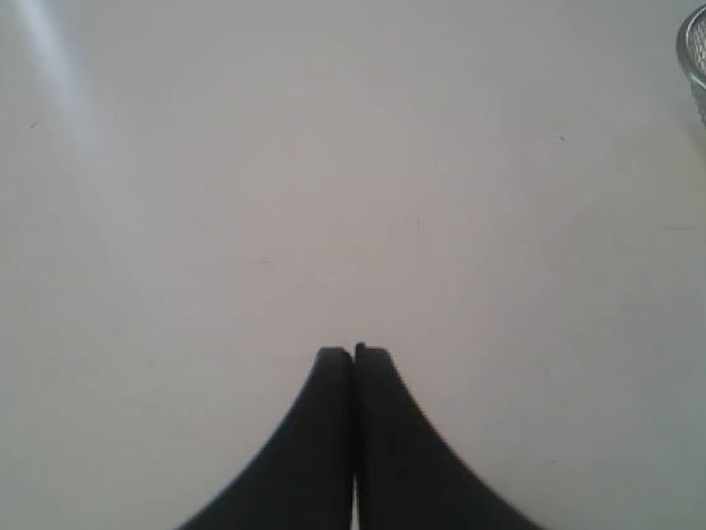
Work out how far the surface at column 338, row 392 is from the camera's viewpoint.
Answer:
9.8 cm.
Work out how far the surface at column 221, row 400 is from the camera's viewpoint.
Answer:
27.0 cm.
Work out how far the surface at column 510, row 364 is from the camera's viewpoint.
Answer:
27.8 cm.
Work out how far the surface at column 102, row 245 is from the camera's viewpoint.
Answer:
34.4 cm.
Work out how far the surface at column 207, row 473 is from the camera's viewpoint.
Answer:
24.7 cm.
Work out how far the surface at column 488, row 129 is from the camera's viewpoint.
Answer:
41.5 cm.
